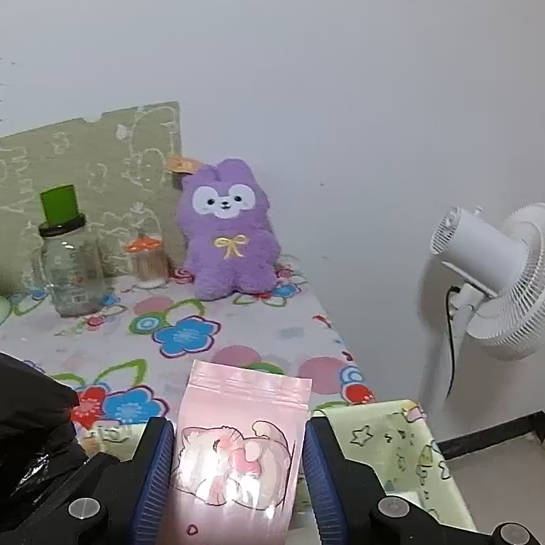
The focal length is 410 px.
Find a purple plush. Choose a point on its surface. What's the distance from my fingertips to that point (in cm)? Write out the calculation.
Where the fingertips would meet: pixel (241, 439), depth ≈ 12.9 cm
Purple plush: pixel (224, 205), depth ≈ 57.7 cm
Forward = object depth - fingertip depth = 57.7 - 12.9 = 44.8 cm
Right of the fingertips ≈ -2.0 cm
Down from the fingertips ≈ -20.8 cm
Distance = √(forward² + right² + down²) = √(44.8² + (-2.0)² + (-20.8)²) = 49.4 cm
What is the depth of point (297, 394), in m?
0.13
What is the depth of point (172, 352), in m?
0.48
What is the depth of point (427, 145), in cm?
65.1
